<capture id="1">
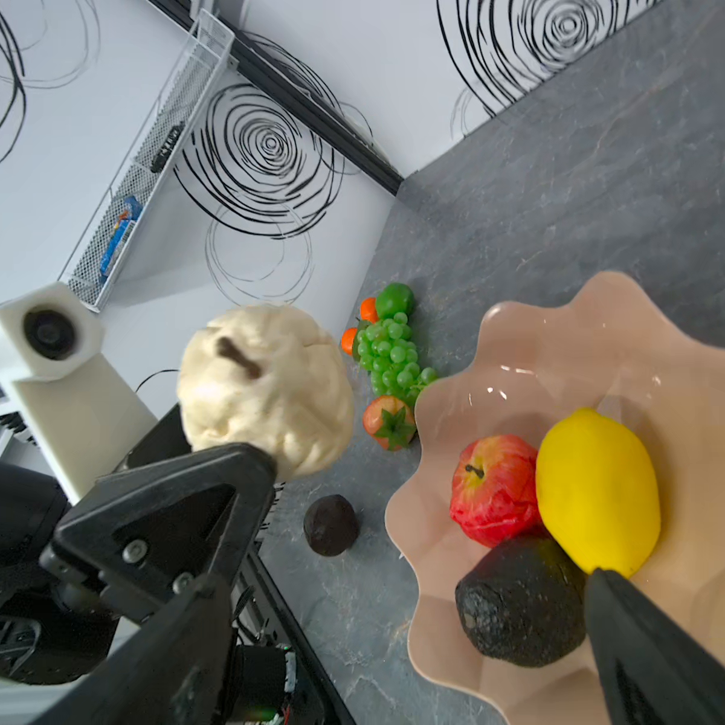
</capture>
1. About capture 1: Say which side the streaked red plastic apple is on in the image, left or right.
right
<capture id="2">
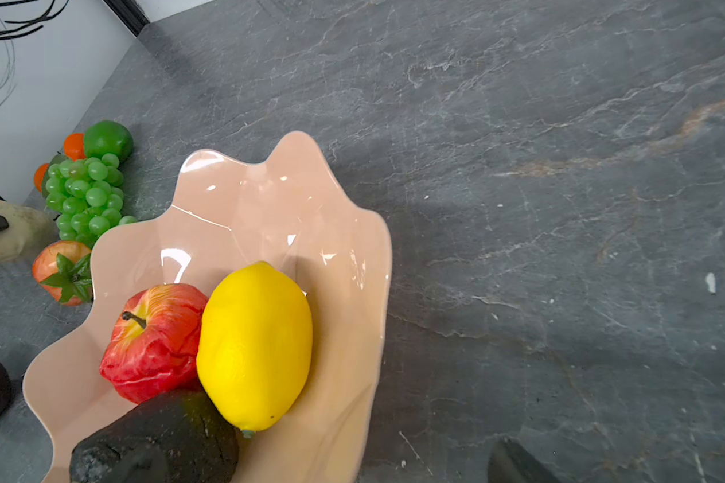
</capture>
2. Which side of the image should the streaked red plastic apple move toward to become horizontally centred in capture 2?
right
